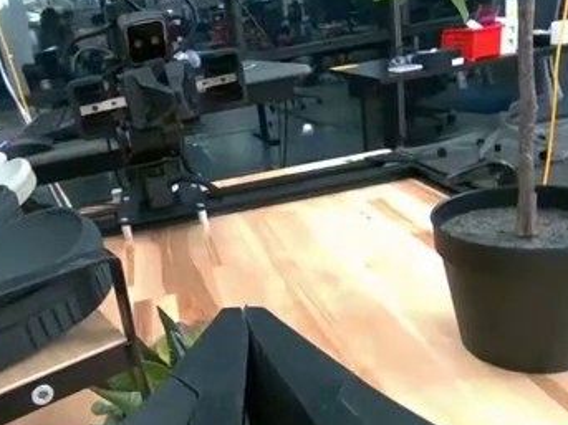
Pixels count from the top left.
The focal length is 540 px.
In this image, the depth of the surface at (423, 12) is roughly 4.143 m.
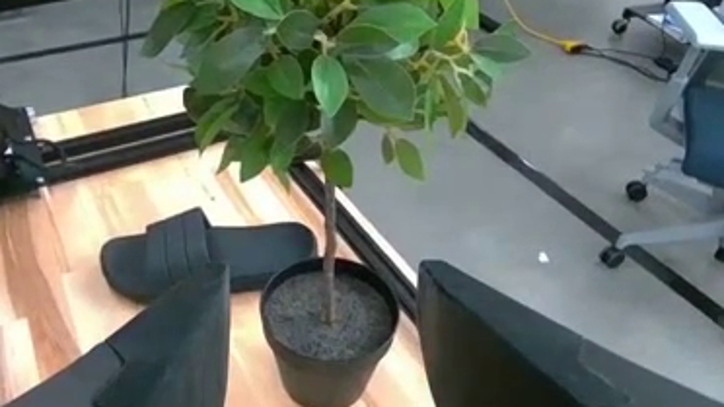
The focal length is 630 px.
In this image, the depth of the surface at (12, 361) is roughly 0.598 m.
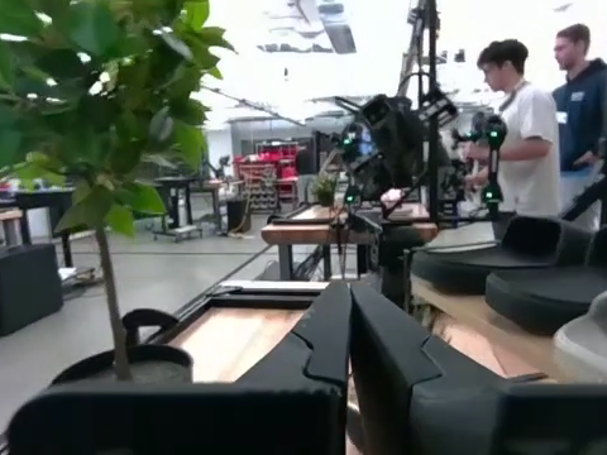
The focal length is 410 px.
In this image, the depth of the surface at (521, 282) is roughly 0.301 m.
